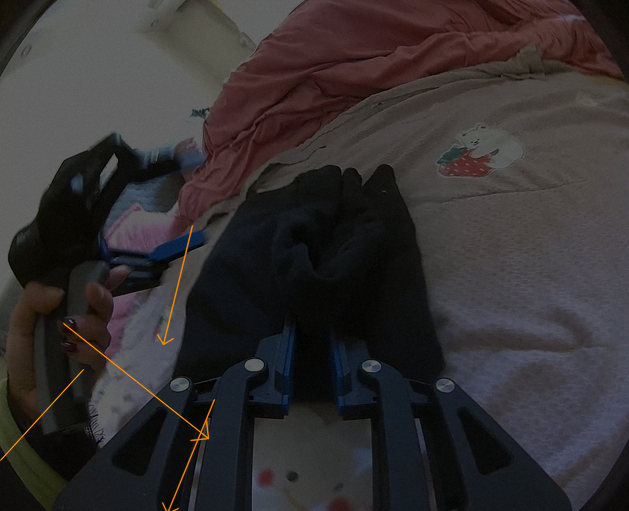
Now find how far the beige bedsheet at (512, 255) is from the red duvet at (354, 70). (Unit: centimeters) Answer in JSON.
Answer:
{"result_cm": 50.6}
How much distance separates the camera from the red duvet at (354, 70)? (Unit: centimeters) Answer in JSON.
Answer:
{"result_cm": 41.0}
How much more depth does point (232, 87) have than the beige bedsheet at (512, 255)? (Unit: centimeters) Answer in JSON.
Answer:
{"result_cm": 41.5}
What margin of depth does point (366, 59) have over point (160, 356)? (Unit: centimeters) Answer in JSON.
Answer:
{"result_cm": 7.5}
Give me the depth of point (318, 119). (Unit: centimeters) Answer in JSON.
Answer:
{"result_cm": 54.4}
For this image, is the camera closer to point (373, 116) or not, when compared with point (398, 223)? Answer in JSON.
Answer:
{"result": false}
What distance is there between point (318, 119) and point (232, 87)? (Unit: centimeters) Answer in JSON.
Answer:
{"result_cm": 26.2}
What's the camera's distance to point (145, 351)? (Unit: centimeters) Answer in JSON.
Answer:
{"result_cm": 39.0}
